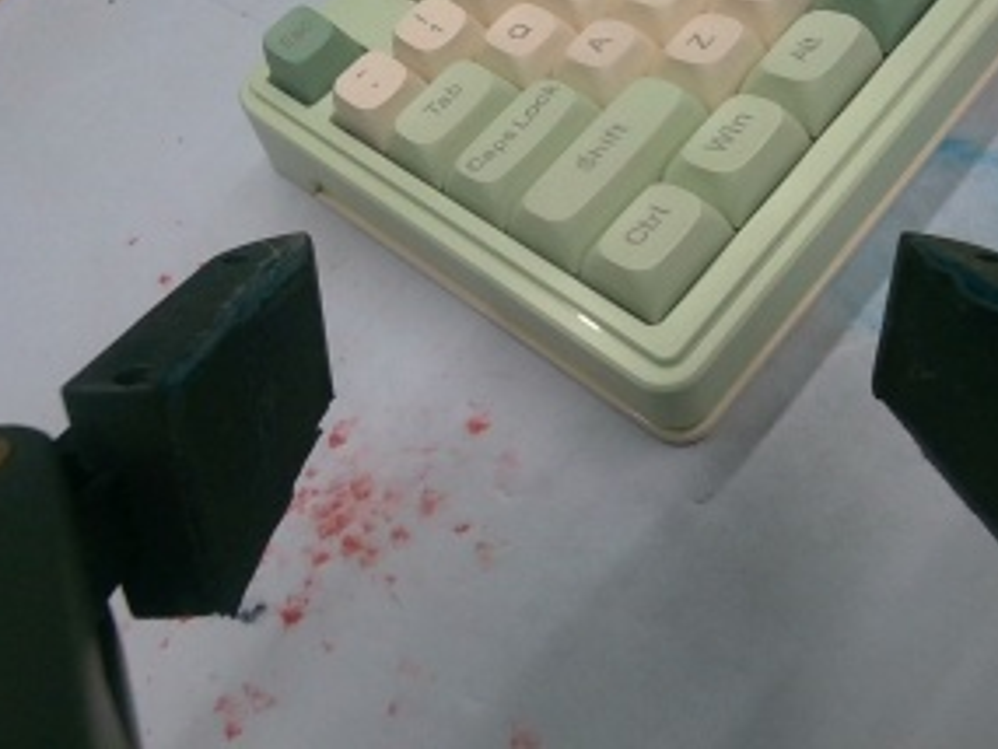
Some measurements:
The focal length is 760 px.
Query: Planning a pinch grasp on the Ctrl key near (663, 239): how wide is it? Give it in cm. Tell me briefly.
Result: I'd say 2.2cm.
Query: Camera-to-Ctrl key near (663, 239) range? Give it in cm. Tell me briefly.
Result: Approximately 12.8cm.
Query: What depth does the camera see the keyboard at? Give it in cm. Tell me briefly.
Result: Roughly 14.6cm.
